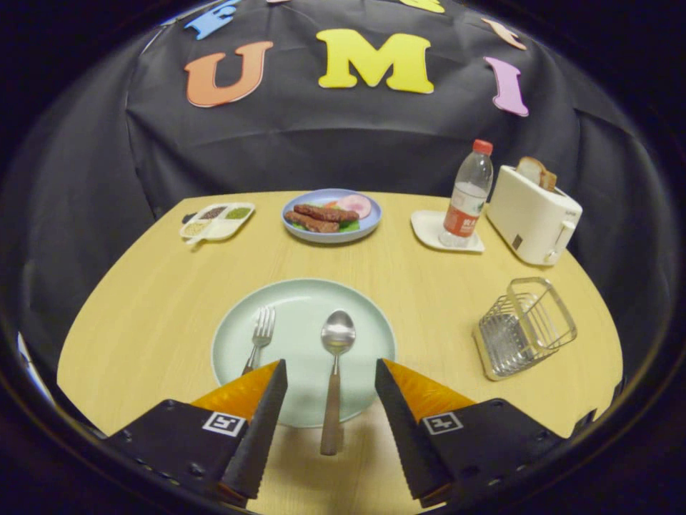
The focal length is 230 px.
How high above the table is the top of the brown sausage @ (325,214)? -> 0.038 m
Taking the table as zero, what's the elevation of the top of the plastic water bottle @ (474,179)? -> 0.221 m
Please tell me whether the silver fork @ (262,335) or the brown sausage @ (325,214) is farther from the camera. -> The brown sausage
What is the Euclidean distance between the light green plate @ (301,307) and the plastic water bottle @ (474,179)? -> 0.336 m
